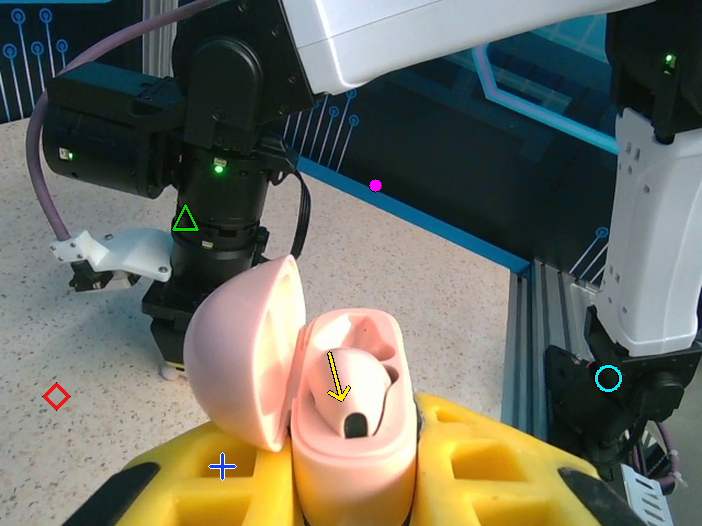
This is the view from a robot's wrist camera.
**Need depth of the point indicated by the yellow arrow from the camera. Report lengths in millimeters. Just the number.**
64

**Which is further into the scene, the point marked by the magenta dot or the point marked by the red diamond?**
point marked by the magenta dot

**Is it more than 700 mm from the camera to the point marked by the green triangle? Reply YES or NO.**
NO.

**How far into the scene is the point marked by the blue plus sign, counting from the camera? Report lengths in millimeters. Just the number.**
68

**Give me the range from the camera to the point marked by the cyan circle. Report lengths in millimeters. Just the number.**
388

